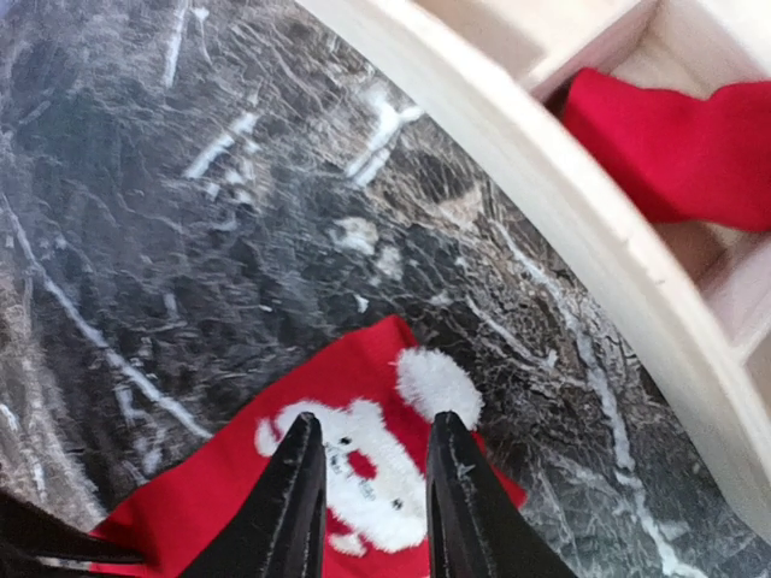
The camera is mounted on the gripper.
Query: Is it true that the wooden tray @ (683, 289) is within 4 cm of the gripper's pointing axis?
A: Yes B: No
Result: B
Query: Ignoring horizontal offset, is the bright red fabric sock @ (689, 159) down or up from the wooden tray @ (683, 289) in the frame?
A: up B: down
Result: A
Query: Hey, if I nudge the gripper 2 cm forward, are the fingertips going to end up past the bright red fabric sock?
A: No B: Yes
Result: A
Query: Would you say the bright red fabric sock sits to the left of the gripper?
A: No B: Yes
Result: A
